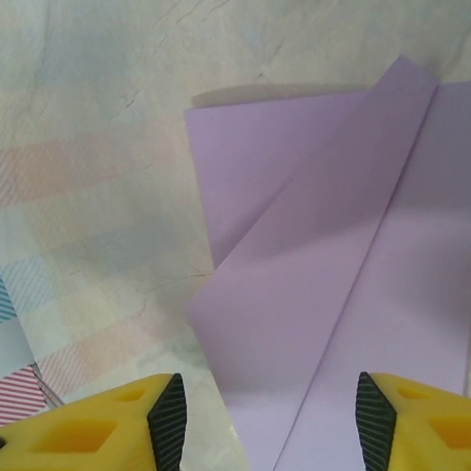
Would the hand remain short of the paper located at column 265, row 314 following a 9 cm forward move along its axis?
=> No.
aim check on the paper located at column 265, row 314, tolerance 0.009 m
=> No.
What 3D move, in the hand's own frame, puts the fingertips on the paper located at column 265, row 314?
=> Left: 0.1 cm; down: 2.1 cm; forward: 5.8 cm.
